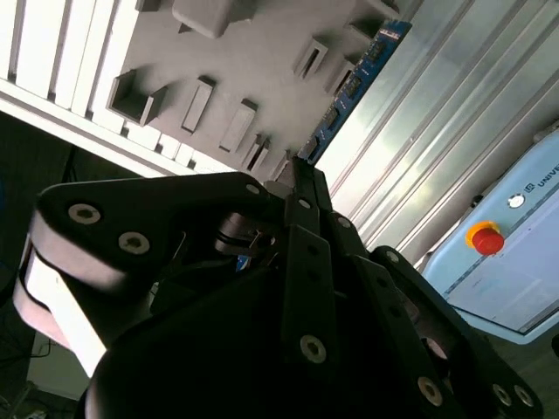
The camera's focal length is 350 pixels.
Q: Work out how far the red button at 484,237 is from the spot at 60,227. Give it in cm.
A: around 39.6cm
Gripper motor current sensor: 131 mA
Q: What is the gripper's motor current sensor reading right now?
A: The gripper's motor current sensor reads 131 mA.
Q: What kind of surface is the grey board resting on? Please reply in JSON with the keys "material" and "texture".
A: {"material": "metal", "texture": "ribbed with long parallel grooves"}
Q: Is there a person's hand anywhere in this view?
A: No, there isn't a person's hand in view.
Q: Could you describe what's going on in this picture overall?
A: A black robotic gripper, seen from its wrist, reaches toward a grey board with raised fixtures and a narrow blue strip near the fingertips. The board rests on a ribbed, silvery metal surface. A light blue control panel with a screen and a red button on a yellow base is at the right.
